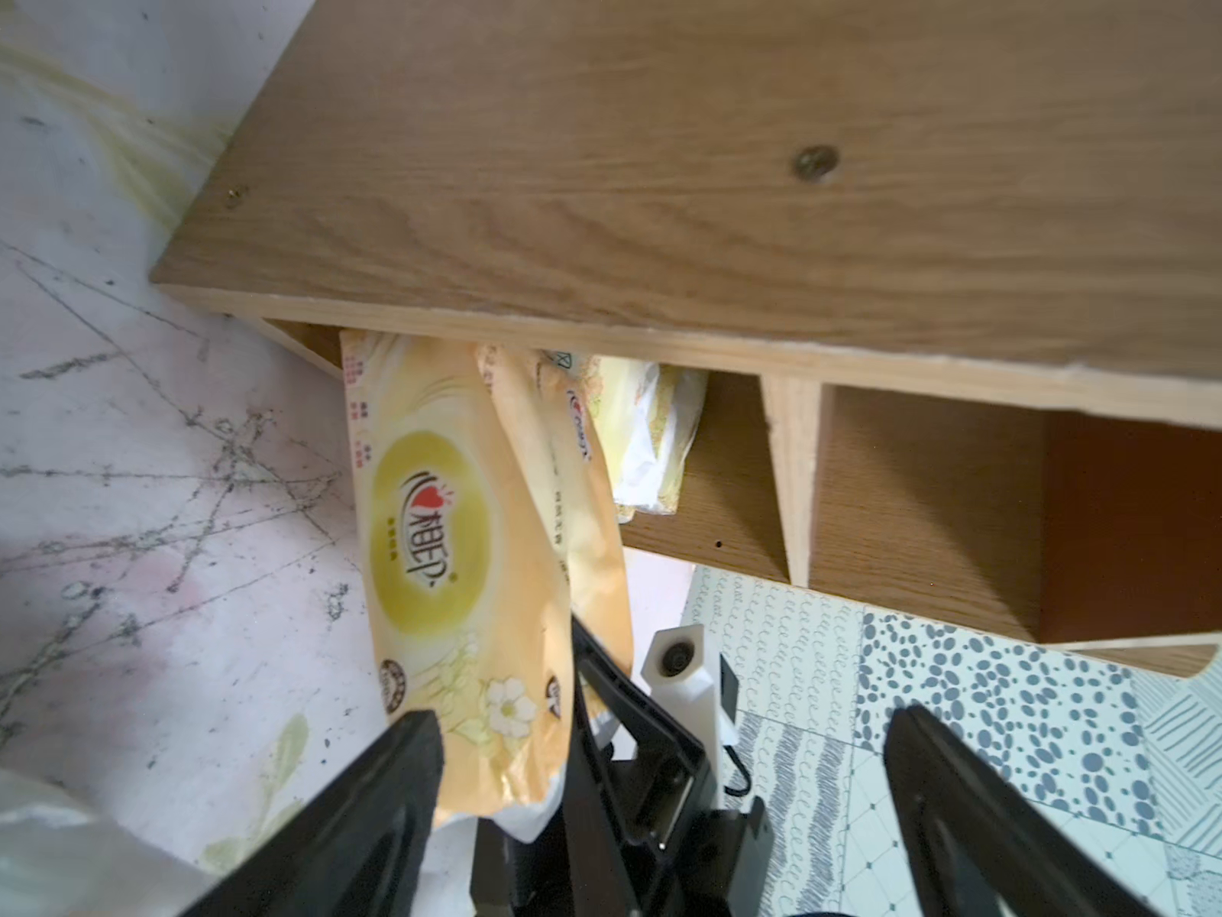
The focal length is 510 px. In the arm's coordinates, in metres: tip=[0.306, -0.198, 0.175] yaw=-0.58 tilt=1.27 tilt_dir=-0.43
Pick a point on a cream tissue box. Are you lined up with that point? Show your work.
Cream tissue box: pixel (448, 555)
Spot straight below the gripper: (116, 589)
Error right in the picture ≈ 0.019 m
Error up in the picture ≈ 0.015 m
Picture right, in the arm's axes = (cos(yaw), sin(yaw)) = (cos(-0.58), sin(-0.58)) = (0.836, -0.548)
Picture up, in the arm's axes = (-sin(yaw), cos(yaw)) = (0.548, 0.836)
Move = error right · picture right + error up · picture up = 0.019 · (0.836, -0.548) + 0.015 · (0.548, 0.836) = (0.024, 0.002) m
New position = tip + move = (0.306, -0.198) + (0.024, 0.002) = (0.330, -0.196) m
Distance to move = √(0.024² + 0.002²) = 0.024 m
Lined up (within 0.02 m)? 0.024 ≥ 0.02, so no
